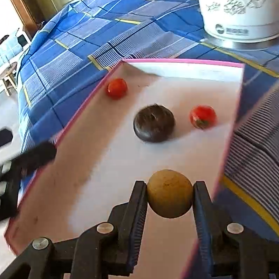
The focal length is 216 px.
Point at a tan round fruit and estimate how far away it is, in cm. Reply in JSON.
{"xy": [169, 194], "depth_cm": 10.9}
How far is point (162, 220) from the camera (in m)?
0.179
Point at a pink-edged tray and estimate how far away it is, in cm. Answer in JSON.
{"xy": [209, 66], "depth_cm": 26.6}
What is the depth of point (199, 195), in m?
0.106
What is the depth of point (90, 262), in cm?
5.9
